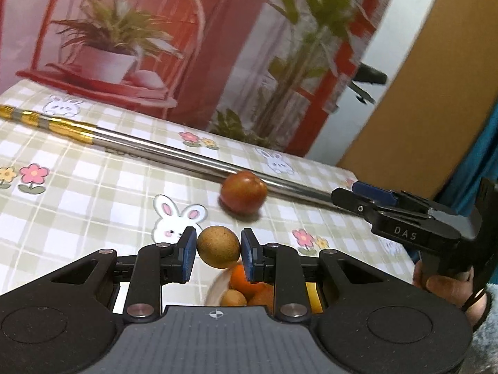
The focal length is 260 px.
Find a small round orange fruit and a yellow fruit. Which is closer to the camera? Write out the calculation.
Small round orange fruit: at (232, 298), depth: about 23.7 cm
Yellow fruit: at (217, 241), depth: about 14.9 cm
Comparison: 14.9 < 23.7
Answer: yellow fruit
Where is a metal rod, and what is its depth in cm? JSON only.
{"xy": [85, 133], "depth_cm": 35.3}
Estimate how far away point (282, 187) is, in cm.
44.8
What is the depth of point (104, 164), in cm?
34.8
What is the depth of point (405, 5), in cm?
84.7
